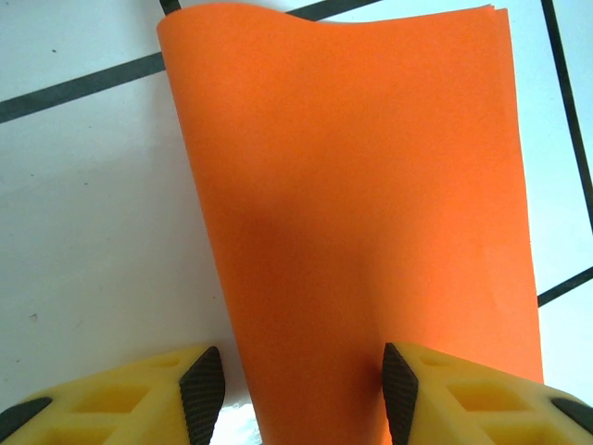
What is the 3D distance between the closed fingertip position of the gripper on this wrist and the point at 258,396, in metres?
0.014

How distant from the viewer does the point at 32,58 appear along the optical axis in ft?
0.250

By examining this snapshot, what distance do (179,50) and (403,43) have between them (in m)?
0.055

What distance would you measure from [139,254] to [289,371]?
1.78 inches

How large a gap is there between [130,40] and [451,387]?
0.321ft

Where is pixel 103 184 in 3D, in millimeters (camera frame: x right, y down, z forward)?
(-43, -9, 82)

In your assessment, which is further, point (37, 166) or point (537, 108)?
point (537, 108)

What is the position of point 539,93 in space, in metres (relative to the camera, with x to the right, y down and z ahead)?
(0.071, -0.038, 0.106)

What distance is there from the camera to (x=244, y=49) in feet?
0.258

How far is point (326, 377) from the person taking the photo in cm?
9.2

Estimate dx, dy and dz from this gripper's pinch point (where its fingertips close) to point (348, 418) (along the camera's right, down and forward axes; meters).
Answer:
(0.013, 0.017, 0.002)

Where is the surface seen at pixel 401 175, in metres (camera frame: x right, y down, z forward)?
(0.028, -0.013, 0.095)

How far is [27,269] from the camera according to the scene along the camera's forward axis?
0.080 metres

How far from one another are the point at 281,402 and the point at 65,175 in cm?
7.3

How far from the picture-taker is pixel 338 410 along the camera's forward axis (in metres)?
0.094

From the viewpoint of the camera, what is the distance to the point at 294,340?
8.9 cm

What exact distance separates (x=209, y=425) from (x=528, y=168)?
113 mm

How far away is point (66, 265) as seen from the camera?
8.2 cm

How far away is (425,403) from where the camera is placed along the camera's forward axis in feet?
0.214

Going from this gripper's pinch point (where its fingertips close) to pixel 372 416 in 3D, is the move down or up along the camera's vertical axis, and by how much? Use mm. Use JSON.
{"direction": "down", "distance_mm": 18}

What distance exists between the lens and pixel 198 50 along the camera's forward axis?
0.249 ft

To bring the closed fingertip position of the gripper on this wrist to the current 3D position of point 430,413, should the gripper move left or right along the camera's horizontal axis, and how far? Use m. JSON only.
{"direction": "right", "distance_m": 0.022}

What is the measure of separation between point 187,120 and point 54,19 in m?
0.034

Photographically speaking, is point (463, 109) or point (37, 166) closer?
point (37, 166)
